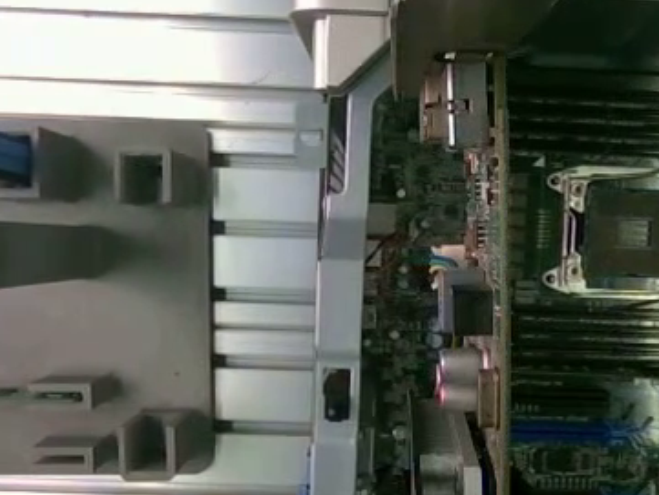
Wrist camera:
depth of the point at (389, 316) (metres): 0.41
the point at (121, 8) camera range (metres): 0.44
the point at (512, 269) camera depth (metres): 0.40
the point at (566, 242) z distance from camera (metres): 0.40
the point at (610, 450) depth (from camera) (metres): 0.40
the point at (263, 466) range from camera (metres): 0.44
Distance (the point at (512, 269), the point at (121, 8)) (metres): 0.27
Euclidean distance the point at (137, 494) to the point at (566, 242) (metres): 0.30
